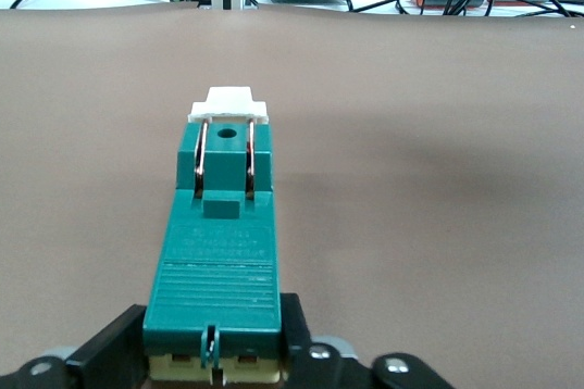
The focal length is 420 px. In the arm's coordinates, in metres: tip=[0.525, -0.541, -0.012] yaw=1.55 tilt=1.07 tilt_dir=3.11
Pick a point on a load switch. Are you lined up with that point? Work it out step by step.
Load switch: at (220, 258)
Going straight down, the gripper lands at: (212, 318)
Gap right in the image: about 0.003 m
Gap up in the image: about 0.000 m
Image right, in the arm's axes = (cos(yaw), sin(yaw)) = (cos(1.55), sin(1.55)) = (0.021, 1.000)
Image up, in the arm's axes = (-sin(yaw), cos(yaw)) = (-1.000, 0.021)
Move = gap right * image right + gap up * image up = 0.003 * (0.021, 1.000) + 0.000 * (-1.000, 0.021) = (0.000, 0.003) m
Target = tip + move = (0.525, -0.541) + (0.000, 0.003) = (0.525, -0.538) m
Distance to move = sqrt(0.000^2 + 0.003^2) = 0.003 m
Lined up (within 0.02 m)? 0.003 < 0.02, so yes
